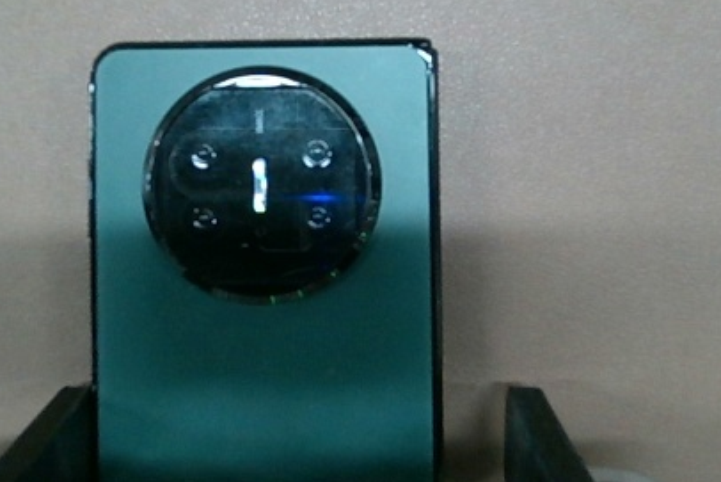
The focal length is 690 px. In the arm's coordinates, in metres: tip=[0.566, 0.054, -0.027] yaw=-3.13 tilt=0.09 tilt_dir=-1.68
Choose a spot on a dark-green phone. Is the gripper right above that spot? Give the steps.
Dark-green phone: pixel (263, 313)
Spot straight below the gripper: (303, 403)
Error right in the picture ≈ -0.005 m
Error up in the picture ≈ 0.030 m
Picture right, in the arm's axes = (cos(yaw), sin(yaw)) = (cos(-3.13), sin(-3.13)) = (-1.000, -0.012)
Picture up, in the arm's axes = (-sin(yaw), cos(yaw)) = (0.012, -1.000)
Move = error right * picture right + error up * picture up = -0.005 * (-1.000, -0.012) + 0.030 * (0.012, -1.000) = (0.005, -0.030) m
Goal = tip + move = (0.566, 0.054) + (0.005, -0.030) = (0.571, 0.024) m
Length of the move = sqrt(0.005^2 + (-0.030)^2) = 0.030 m
Lined up (within 0.02 m)? 0.030 >= 0.02, so no
